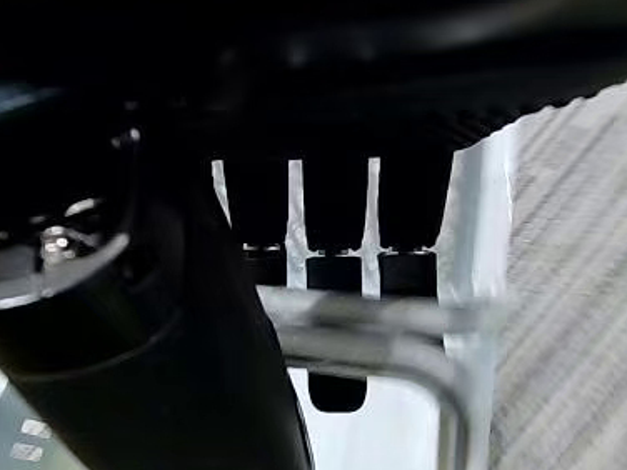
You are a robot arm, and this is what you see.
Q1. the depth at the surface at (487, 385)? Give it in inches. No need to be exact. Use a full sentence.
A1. Measured from the camera, the surface at (487, 385) is 5 inches away.

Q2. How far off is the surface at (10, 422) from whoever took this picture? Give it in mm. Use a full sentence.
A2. The distance between the lens and the surface at (10, 422) is 270 millimeters.

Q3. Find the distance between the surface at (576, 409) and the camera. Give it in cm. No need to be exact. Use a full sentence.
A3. The depth of the surface at (576, 409) is 59 centimeters.

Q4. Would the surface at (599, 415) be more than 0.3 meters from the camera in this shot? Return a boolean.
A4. true

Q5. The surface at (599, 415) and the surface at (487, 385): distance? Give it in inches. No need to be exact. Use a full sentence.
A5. Measured in 3D, the distance from the surface at (599, 415) to the surface at (487, 385) is 23 inches.

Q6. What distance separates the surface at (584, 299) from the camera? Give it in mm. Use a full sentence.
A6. The distance from the camera to the surface at (584, 299) is 679 millimeters.

